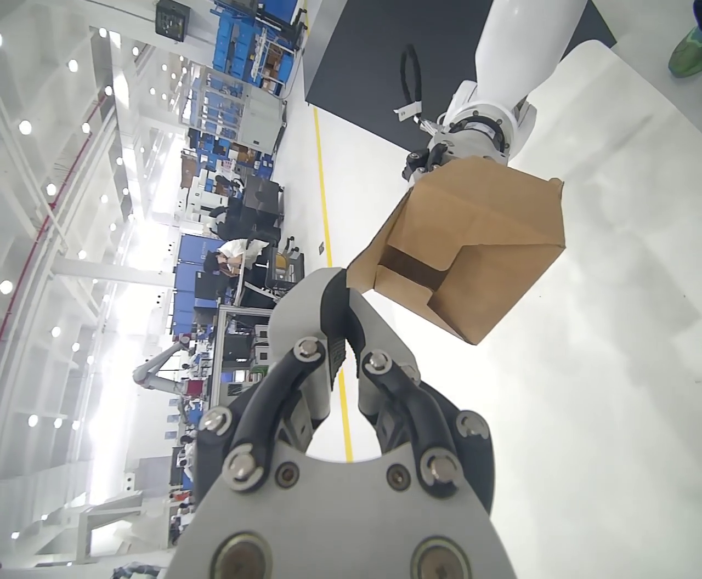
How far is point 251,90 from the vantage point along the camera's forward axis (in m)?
5.199

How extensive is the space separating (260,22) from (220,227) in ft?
15.726

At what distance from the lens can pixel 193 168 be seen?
6.339 m

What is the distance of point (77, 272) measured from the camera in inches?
212.23

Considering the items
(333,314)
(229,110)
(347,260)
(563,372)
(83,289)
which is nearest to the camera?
(333,314)

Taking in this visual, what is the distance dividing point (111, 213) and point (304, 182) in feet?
19.821

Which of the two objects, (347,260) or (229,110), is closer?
(347,260)

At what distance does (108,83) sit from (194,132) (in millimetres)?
2337

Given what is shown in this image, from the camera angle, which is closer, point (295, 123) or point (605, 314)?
point (605, 314)

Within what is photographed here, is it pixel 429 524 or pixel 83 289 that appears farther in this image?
pixel 83 289

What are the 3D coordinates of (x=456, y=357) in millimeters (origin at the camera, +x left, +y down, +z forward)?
(-230, 130, 523)

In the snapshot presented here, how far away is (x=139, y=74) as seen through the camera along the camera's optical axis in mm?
5710

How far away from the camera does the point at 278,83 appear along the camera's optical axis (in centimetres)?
560.3

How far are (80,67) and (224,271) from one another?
630.7 cm

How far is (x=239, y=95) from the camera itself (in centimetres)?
521.2

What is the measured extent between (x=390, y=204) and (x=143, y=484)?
26.474 feet

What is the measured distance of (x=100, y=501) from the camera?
504.8cm

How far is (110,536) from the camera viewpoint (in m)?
4.832

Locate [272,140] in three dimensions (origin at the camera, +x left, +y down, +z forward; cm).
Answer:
(149.5, -328.0, 553.6)

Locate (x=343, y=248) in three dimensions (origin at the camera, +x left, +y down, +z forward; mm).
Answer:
(-12, -414, 2416)

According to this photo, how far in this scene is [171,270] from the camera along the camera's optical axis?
21.366ft

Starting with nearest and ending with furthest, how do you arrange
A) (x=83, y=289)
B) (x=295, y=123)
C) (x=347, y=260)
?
1. (x=347, y=260)
2. (x=295, y=123)
3. (x=83, y=289)

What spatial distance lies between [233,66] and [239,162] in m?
1.971
